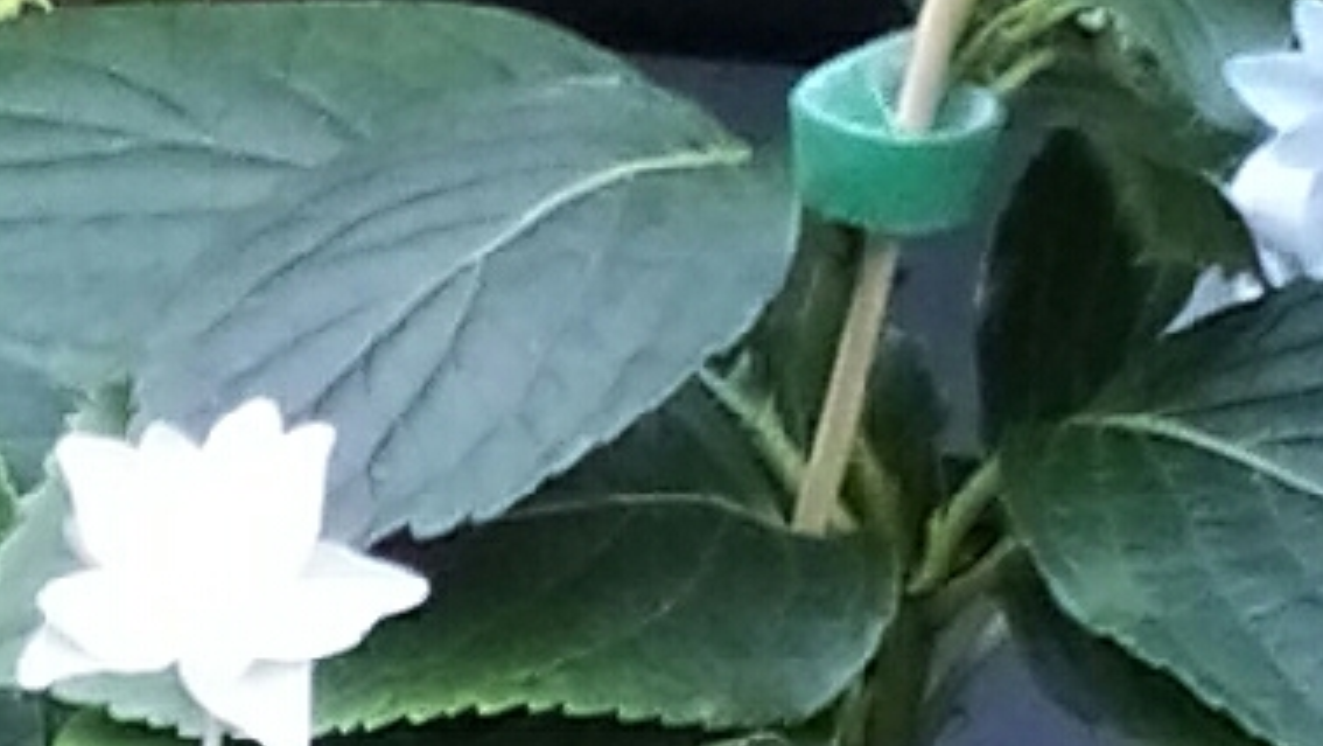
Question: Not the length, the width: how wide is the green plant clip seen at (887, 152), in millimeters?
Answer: 26 millimeters

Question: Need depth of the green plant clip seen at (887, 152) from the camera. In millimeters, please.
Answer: 749 millimeters

